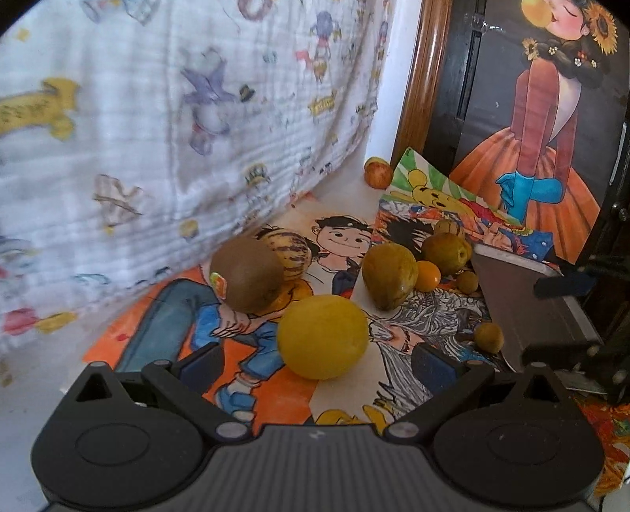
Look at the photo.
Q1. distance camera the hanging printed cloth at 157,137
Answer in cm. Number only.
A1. 14.1

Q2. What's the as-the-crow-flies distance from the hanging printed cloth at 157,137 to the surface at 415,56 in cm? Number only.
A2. 69.1

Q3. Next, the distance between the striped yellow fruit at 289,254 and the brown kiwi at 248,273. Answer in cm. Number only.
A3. 4.8

